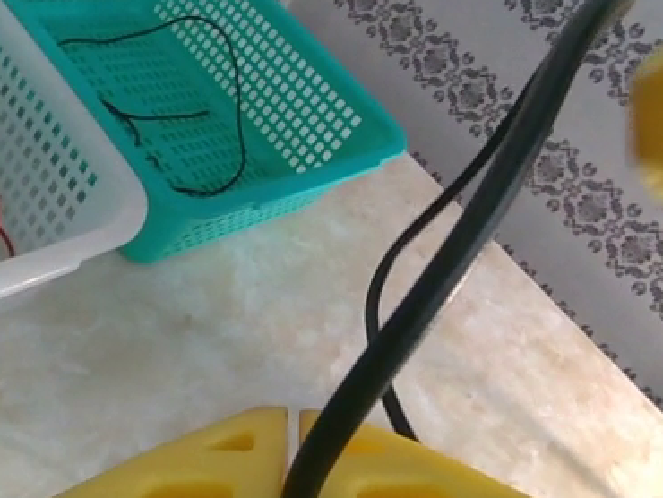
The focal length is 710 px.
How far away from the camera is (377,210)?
26.90 inches

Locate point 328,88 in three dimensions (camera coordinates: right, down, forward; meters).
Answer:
(-0.003, -0.139, 0.603)

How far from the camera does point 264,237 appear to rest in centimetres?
57.7

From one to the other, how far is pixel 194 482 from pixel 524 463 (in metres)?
0.53

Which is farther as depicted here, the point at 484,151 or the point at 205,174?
the point at 484,151

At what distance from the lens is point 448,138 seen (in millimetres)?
830

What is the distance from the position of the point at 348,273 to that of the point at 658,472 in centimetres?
31.9

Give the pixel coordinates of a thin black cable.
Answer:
(241,115)

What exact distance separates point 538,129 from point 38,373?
390mm

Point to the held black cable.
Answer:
(479,205)

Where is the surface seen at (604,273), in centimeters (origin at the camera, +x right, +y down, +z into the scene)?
(28.8, 2.4, 76.7)

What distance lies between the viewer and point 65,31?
2.009 ft

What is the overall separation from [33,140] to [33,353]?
0.419ft

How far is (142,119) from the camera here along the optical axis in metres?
0.58

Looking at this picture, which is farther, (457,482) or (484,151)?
(484,151)

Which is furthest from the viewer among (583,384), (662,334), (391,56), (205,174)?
(391,56)

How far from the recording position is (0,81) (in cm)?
42.3

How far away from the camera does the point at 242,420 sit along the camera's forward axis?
0.09 meters

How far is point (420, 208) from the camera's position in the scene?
0.72 metres
